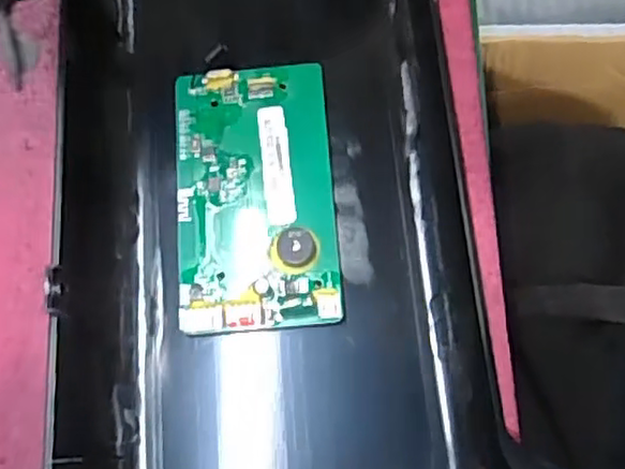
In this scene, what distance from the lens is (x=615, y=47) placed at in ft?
1.836

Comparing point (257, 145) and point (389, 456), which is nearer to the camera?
point (389, 456)

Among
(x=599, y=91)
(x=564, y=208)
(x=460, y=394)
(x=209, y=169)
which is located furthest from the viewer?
(x=599, y=91)

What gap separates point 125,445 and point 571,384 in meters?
0.283

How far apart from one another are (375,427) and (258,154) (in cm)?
11.3

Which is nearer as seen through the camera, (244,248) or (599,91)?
(244,248)

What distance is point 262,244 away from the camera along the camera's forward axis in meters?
0.266

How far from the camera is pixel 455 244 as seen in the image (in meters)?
0.263

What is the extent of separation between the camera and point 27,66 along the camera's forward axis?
24.5 cm

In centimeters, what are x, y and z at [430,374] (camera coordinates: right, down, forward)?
(4.3, 5.1, 25.7)

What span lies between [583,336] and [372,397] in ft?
0.785

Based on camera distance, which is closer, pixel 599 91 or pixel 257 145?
pixel 257 145

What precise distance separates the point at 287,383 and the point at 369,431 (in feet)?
0.113

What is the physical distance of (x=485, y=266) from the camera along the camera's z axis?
26.7 centimetres

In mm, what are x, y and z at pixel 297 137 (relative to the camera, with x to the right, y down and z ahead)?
(-6, -38, 281)

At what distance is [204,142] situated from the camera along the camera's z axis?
0.281 metres

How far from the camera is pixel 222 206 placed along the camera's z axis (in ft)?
0.890

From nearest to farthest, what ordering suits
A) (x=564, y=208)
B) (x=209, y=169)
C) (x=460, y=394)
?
(x=460, y=394) → (x=209, y=169) → (x=564, y=208)

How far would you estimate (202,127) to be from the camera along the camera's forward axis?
0.284 meters

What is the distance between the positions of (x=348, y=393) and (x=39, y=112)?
175mm

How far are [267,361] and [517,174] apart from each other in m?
0.329

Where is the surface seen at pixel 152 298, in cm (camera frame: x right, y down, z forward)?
(-6.1, 2.5, 26.8)

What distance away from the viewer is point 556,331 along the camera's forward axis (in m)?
0.454
